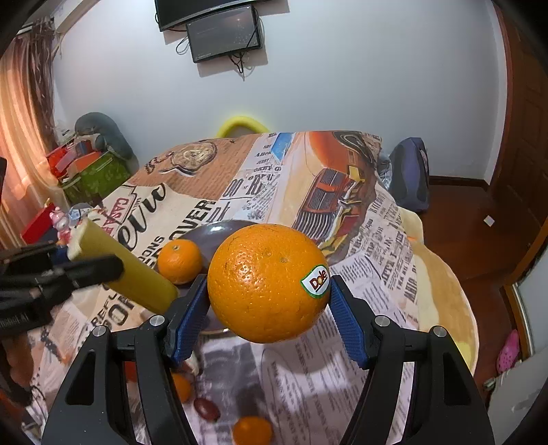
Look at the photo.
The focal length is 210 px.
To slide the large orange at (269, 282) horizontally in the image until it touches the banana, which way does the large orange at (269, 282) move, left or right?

left

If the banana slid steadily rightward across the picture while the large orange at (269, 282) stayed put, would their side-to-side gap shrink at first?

yes

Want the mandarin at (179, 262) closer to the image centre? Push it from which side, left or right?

left

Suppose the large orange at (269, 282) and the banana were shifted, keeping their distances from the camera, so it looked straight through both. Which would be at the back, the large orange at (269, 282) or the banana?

the banana

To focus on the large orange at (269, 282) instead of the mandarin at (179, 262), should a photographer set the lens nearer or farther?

nearer

